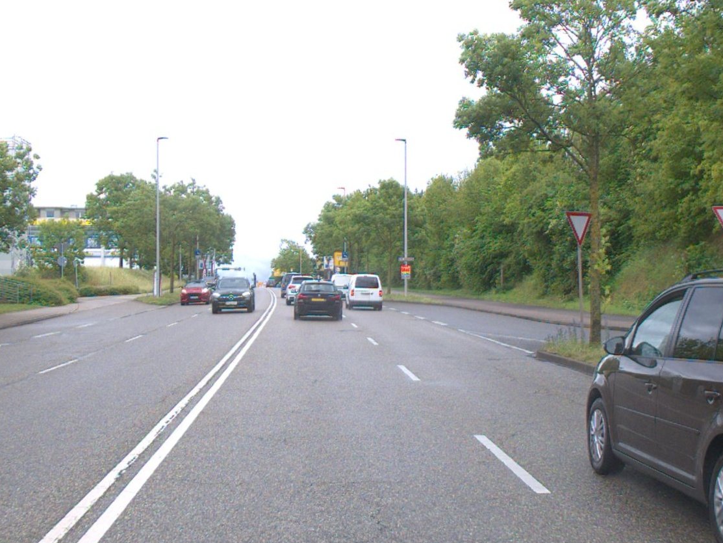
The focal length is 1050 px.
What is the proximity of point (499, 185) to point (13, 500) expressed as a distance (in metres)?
59.4

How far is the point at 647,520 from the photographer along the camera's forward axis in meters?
6.95

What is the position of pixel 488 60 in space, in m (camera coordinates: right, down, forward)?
(2.47, -3.92, 20.55)

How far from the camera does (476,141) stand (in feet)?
72.8

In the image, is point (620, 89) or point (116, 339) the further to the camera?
point (116, 339)

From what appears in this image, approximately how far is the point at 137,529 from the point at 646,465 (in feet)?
12.0

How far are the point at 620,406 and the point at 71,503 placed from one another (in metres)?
4.26

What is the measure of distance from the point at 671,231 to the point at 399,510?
1327 inches

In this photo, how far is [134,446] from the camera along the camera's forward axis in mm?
9855

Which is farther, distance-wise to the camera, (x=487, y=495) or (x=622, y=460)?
(x=622, y=460)

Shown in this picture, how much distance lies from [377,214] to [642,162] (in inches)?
1314

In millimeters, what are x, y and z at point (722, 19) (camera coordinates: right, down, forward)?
(4197, -2801, 12369)

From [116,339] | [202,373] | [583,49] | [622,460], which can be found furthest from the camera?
[116,339]

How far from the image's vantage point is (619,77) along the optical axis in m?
22.7

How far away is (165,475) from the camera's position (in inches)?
329

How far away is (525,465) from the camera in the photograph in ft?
29.6

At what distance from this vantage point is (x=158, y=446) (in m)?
9.93

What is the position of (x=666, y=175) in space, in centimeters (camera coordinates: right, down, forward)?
(1060, -317, 3687)

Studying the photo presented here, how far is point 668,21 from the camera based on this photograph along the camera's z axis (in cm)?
1328

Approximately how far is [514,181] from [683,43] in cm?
4592

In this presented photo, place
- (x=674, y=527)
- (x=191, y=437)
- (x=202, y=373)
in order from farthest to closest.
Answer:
(x=202, y=373)
(x=191, y=437)
(x=674, y=527)

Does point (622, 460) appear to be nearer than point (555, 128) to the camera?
Yes

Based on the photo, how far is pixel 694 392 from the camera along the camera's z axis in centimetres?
674
